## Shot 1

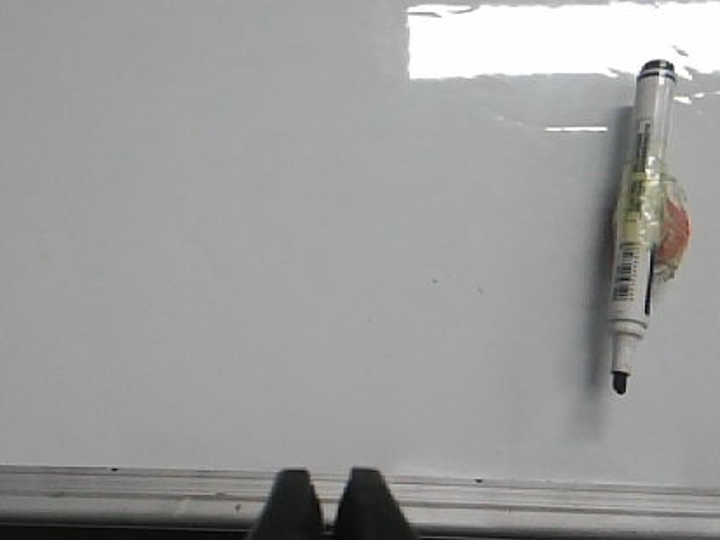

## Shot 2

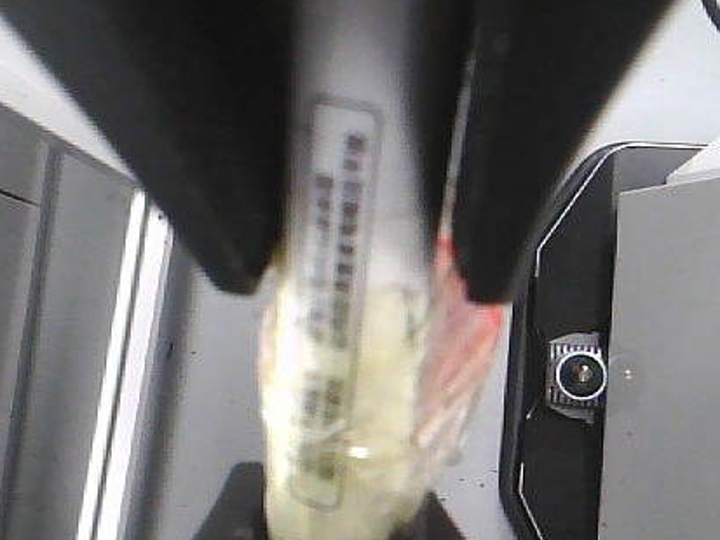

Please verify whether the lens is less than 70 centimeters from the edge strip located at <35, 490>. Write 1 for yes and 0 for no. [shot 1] 1
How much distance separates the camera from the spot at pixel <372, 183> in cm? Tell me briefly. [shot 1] The camera is 35.4 centimeters from the spot at pixel <372, 183>.
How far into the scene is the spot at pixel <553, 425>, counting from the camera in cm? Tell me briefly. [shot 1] Its depth is about 33.0 centimeters.
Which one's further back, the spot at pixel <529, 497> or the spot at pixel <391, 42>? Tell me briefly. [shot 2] The spot at pixel <529, 497> sits farther back.
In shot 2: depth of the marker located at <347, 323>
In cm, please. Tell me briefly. Maybe 7.7 centimeters.
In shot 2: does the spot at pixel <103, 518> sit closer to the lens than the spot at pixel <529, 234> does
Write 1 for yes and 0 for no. 0
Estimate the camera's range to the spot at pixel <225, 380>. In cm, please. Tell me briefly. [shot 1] Around 33.2 centimeters.
